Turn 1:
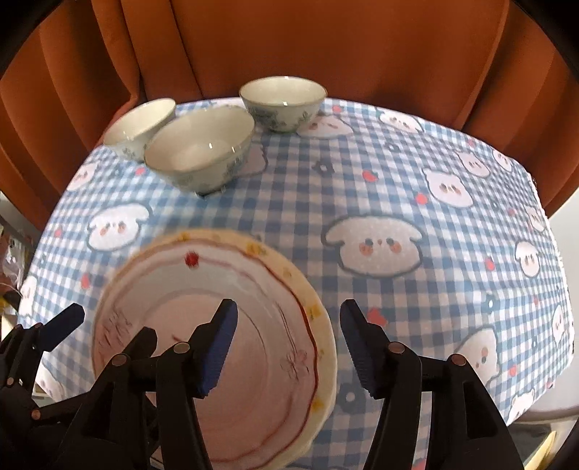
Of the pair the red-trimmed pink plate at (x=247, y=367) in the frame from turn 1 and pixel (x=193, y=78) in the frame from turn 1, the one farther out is pixel (x=193, y=78) in the frame from turn 1.
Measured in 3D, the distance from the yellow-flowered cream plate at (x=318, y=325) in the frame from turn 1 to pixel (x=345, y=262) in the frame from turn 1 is 3.5in.
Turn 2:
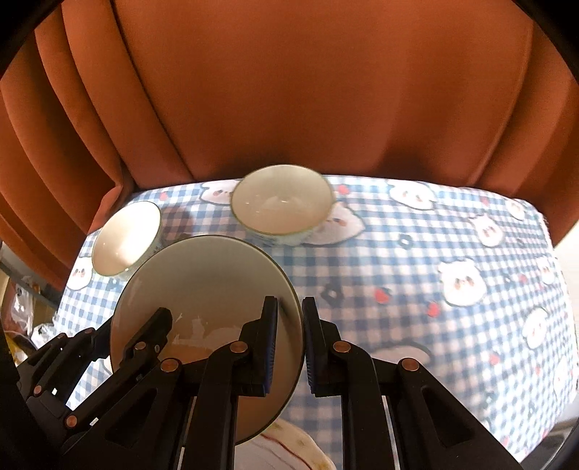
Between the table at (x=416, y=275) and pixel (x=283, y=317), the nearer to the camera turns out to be pixel (x=283, y=317).
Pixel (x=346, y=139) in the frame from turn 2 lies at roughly 12.5in from the camera.
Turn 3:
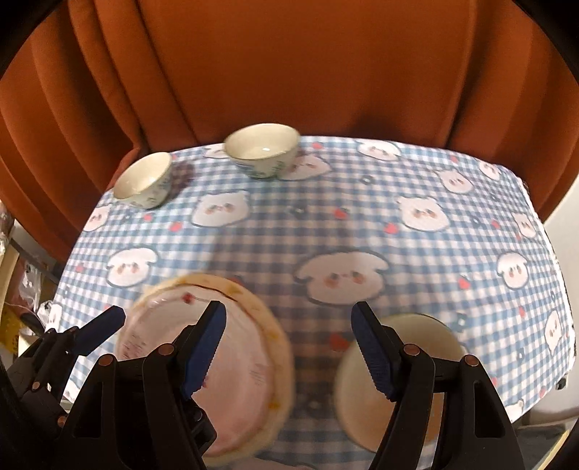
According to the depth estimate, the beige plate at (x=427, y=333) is 6.2in from the camera.
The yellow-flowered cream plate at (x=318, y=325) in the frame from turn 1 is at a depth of 5.6in.
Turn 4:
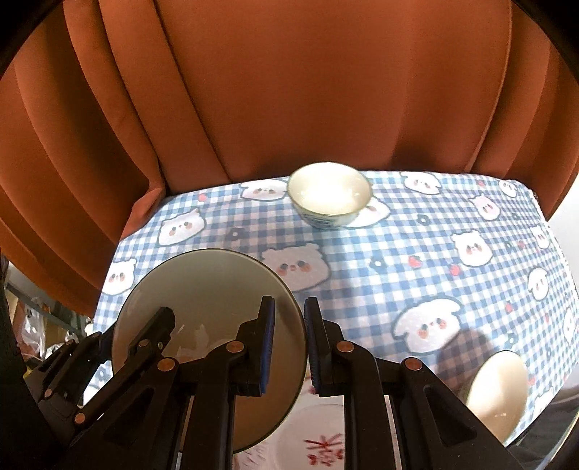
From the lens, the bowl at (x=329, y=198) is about 14.2in away.
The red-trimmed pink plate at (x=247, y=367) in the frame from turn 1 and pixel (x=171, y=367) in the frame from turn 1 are 3.6in apart.
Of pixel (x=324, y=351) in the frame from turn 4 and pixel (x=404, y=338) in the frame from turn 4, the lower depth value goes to pixel (x=324, y=351) in the frame from turn 4.
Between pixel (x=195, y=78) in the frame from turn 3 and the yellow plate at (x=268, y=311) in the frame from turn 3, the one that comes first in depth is the yellow plate at (x=268, y=311) in the frame from turn 3.
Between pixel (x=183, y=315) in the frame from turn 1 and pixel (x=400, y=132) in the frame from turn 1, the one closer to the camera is pixel (x=183, y=315) in the frame from turn 1.
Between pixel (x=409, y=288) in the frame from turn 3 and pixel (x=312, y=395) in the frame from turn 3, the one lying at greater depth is pixel (x=409, y=288) in the frame from turn 3.
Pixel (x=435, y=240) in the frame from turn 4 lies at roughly 12.7in from the camera.
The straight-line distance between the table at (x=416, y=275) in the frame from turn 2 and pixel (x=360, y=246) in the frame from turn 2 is 3.6in.
